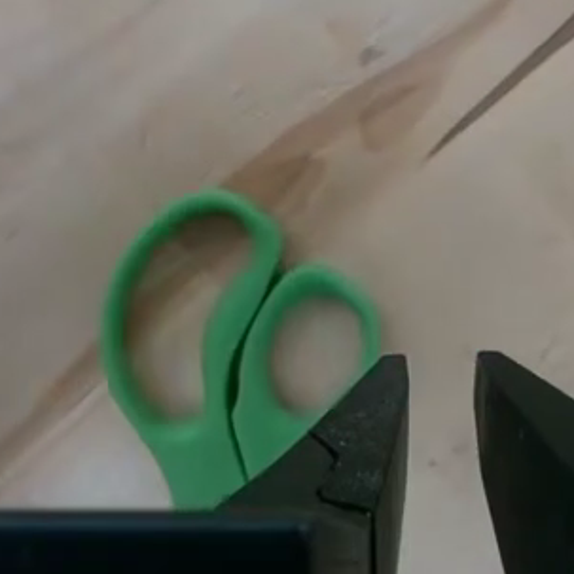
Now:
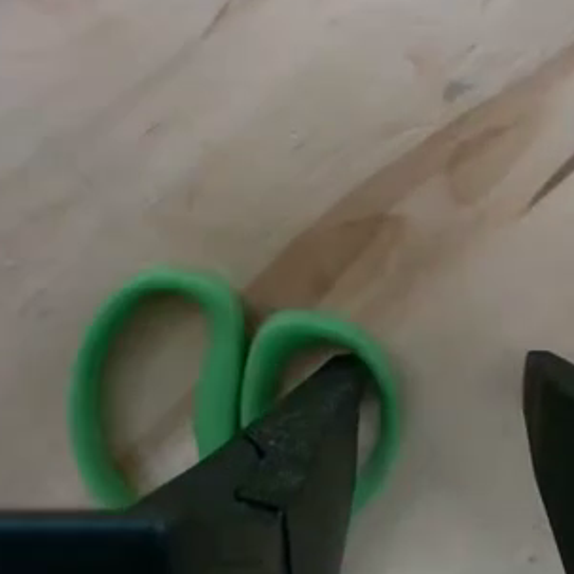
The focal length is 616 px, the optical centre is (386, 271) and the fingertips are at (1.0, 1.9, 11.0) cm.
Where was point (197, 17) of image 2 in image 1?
out of view
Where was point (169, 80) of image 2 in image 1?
[128, 34]
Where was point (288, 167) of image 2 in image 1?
[229, 114]
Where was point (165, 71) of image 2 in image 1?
[125, 26]
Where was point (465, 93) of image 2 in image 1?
[377, 58]
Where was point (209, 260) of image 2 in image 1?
[158, 191]
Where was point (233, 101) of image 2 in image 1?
[183, 54]
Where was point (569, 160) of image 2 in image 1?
[465, 116]
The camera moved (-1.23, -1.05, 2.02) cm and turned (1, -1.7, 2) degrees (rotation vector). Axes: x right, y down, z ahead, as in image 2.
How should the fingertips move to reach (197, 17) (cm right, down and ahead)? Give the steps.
Same point in image 1: out of view, so can't triangulate
Estimated depth ≈ 9.7 cm
Right of the camera = (x - centre x) * depth / focal length = (197 - 386) * 9.7 / 616 = -3.0 cm
Down from the camera = (y - centre y) * depth / focal length = (17 - 271) * 9.7 / 616 = -4.0 cm
From the fingertips = (right, down, depth) - fingertips = (-3.0, -4.0, 9.7) - (1.0, 1.9, 11.0) = (-4.0, -5.9, -1.3) cm
Between the fingers? no
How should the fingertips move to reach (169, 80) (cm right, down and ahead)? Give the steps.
Same point in image 1: (128, 34)
Lens distortion: small
With the camera's turn undone = (128, 34) rotated by (-1, 1.7, -2) degrees = (143, 58)
Disparity in x = 143 - 169 = -26 px
Pixels from centre = 143 - 386 = -243 px
Depth = (focal length * move right - pixels from centre * move ahead) / disparity = (616 * (-1.23) - (-243) * 2.02) / (-26) = (-757.68 - (-490.86)) / (-26) = -266.82 / (-26) = 10.3 cm
Right of the camera = (x - centre x) * depth / focal length = (169 - 386) * 10.3 / 616 = -3.6 cm
Down from the camera = (y - centre y) * depth / focal length = (80 - 271) * 10.3 / 616 = -3.2 cm
From the fingertips = (right, down, depth) - fingertips = (-3.6, -3.2, 10.3) - (1.0, 1.9, 11.0) = (-4.6, -5.1, -0.7) cm
Between the fingers? no
